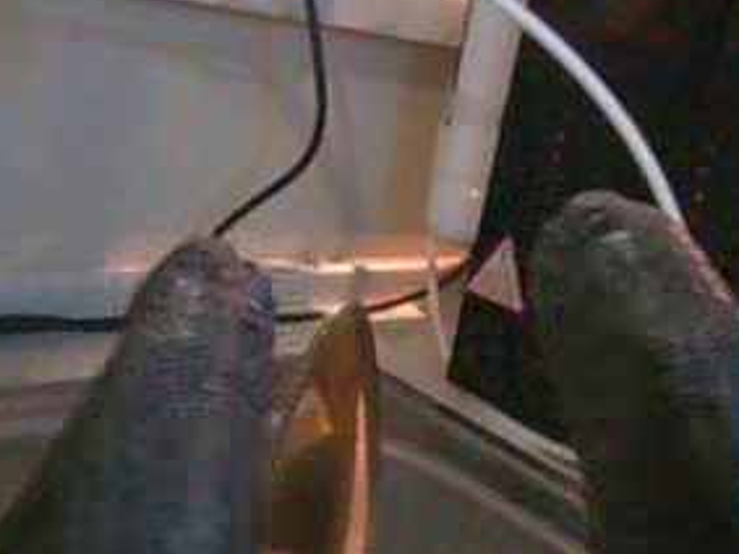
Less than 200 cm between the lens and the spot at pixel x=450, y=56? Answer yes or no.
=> yes
